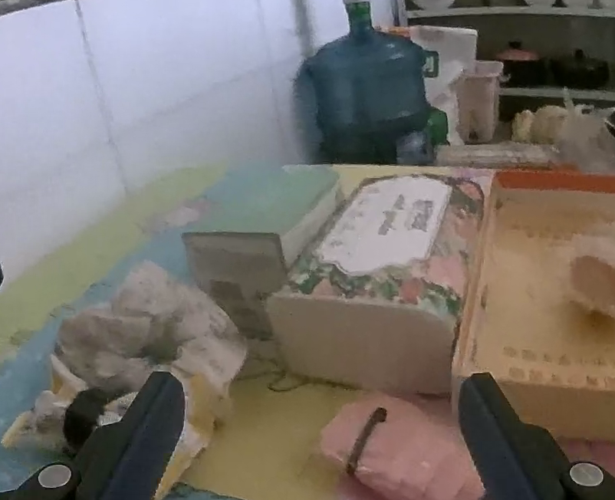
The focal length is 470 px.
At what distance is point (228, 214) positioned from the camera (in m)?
0.271

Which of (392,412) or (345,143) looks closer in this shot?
(392,412)

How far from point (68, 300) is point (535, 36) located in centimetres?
212.1

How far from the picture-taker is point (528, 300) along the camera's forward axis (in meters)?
0.252

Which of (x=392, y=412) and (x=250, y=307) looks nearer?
(x=392, y=412)

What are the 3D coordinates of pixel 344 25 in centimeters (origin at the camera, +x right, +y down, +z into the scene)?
(10.3, -65.1, 126.4)

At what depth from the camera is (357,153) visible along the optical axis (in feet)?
3.438

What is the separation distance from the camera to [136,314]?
0.733 feet

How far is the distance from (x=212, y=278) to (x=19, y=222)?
0.296m

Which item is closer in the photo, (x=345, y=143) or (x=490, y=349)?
(x=490, y=349)

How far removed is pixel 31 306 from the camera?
358 millimetres

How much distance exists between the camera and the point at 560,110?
42.59 inches

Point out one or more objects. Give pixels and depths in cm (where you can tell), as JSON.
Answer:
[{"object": "pink rolled towel", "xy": [412, 466], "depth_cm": 15.9}, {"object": "blue water jug", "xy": [366, 98]}, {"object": "pale green box", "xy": [259, 221], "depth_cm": 25.3}, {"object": "floral tissue box", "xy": [382, 282], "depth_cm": 19.9}]

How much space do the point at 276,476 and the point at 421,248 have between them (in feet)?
0.399

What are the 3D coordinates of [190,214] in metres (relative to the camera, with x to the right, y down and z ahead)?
(-0.118, -0.036, 0.467)

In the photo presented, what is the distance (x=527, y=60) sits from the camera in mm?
1725

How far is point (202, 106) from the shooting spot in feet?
2.320

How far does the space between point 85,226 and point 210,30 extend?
0.398 m
